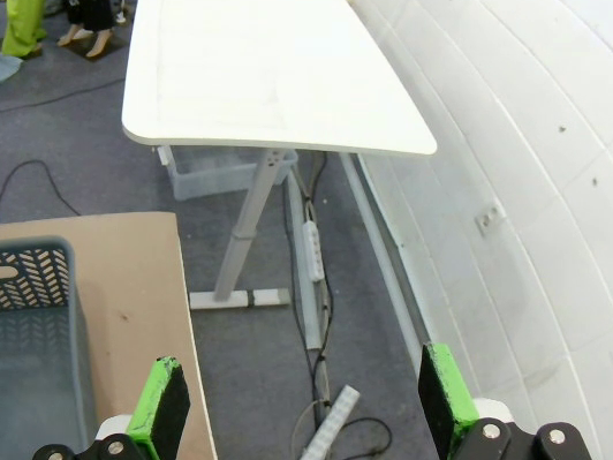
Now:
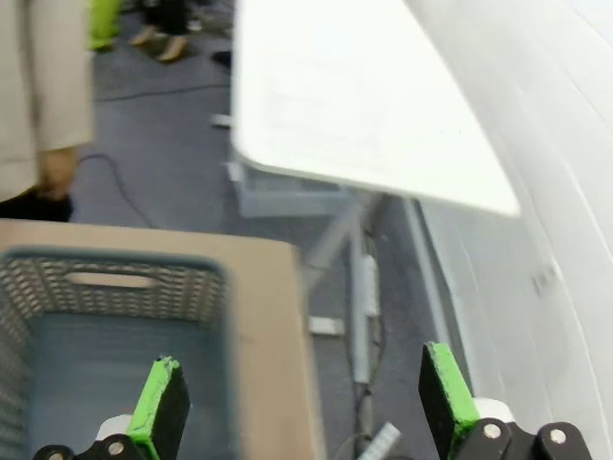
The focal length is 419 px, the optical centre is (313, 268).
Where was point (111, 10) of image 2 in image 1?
[34, 16]
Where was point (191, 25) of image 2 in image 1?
[119, 18]
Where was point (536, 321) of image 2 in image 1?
[485, 265]
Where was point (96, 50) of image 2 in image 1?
[23, 57]
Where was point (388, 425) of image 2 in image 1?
[347, 388]
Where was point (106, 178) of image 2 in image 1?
[40, 181]
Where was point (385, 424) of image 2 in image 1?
[344, 388]
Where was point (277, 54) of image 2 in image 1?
[167, 30]
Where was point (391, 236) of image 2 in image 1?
[331, 199]
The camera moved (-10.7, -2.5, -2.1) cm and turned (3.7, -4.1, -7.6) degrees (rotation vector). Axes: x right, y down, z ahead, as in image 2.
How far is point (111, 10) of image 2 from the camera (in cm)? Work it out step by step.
Same point in image 1: (34, 16)
Lens distortion: too large to triangulate
Depth ~ 179.1 cm
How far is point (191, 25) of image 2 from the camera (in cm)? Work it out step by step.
Same point in image 1: (119, 18)
Lens distortion: too large to triangulate
Depth ~ 219.7 cm
